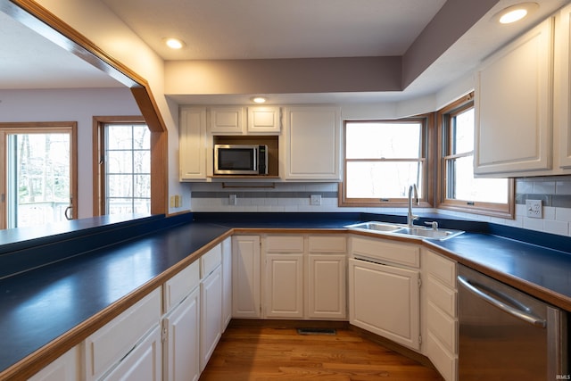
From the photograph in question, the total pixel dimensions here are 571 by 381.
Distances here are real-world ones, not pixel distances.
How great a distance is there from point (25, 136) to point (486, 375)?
5.00 m

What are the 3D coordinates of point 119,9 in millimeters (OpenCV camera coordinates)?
(-1088, -1190, 1736)

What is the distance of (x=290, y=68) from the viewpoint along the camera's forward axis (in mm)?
2400

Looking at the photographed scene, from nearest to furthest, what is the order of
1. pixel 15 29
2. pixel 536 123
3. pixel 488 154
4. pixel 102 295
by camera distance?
pixel 102 295, pixel 536 123, pixel 488 154, pixel 15 29

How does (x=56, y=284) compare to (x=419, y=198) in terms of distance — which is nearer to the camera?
(x=56, y=284)

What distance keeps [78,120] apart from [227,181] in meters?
2.06

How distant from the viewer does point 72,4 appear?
4.59 feet

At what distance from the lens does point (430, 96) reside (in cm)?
251

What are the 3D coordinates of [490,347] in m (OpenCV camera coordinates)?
(0.97, 0.74, 1.25)

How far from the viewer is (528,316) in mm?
1007

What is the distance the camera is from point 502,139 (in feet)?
4.94

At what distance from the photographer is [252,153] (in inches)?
101

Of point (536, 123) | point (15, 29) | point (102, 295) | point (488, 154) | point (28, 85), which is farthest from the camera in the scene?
point (28, 85)

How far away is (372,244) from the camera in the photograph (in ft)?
6.89

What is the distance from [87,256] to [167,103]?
5.23ft

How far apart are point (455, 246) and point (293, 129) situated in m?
1.69

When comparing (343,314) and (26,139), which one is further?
(26,139)

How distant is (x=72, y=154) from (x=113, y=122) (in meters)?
0.61

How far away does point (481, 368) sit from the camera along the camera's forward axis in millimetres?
1304

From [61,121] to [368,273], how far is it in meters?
3.85

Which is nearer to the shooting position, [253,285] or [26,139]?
[253,285]

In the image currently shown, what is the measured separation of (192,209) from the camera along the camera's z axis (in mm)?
2959

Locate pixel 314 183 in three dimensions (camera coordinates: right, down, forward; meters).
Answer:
(0.32, -0.08, 2.88)
